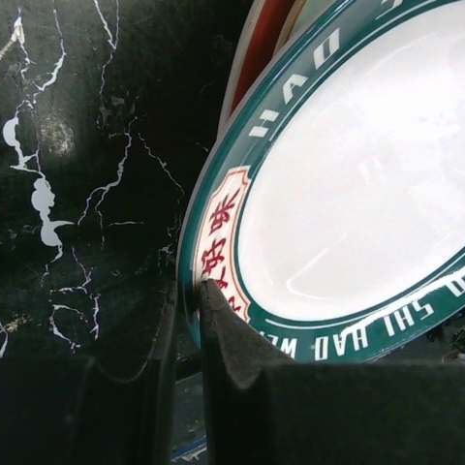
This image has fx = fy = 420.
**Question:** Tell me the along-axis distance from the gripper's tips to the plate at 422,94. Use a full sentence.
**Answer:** Looking down the gripper's axis, the fingertips are behind the plate at 422,94 by 5.4cm.

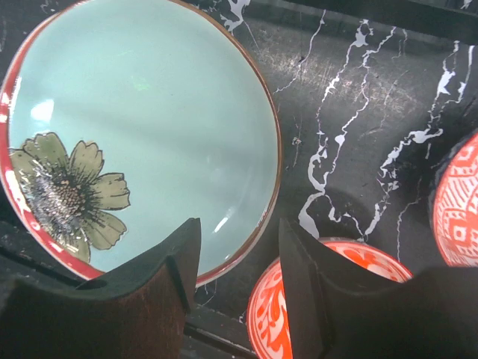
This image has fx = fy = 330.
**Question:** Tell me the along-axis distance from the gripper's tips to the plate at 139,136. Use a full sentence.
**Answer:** Looking down the gripper's axis, the fingertips are behind the plate at 139,136 by 9.5cm.

